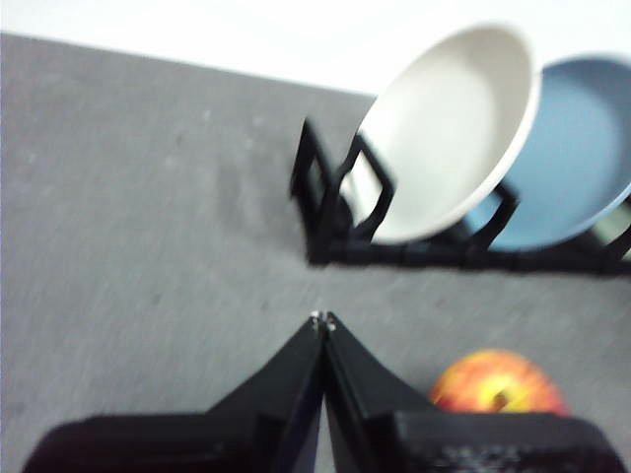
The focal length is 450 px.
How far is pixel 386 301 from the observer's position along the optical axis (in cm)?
35.8

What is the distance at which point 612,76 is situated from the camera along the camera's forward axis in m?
0.41

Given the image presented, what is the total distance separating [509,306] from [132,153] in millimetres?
388

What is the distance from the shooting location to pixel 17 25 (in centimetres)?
64.5

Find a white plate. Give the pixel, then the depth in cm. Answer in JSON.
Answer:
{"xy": [449, 139], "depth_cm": 40.6}

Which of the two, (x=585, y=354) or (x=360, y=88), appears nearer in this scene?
(x=585, y=354)

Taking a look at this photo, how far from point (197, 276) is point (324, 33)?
55.8 centimetres

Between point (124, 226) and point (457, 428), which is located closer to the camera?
point (457, 428)

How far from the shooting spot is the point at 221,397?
0.841 feet

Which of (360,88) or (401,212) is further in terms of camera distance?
(360,88)

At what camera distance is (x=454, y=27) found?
2.558 feet

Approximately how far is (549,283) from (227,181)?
33.2 centimetres

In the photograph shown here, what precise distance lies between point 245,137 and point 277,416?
1.661 ft

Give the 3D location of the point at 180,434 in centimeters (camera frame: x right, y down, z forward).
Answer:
(-1.7, 2.4, 5.4)

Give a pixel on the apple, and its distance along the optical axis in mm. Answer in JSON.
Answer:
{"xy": [496, 382], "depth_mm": 234}

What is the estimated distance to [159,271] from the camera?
1.070 ft

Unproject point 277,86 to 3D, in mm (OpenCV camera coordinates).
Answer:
(-75, -248, 734)

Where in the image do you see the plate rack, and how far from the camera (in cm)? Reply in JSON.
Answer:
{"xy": [425, 252], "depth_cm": 39.7}

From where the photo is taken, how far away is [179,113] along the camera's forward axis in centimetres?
56.0

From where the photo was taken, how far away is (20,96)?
500mm

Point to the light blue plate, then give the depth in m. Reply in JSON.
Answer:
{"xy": [581, 149], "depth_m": 0.414}
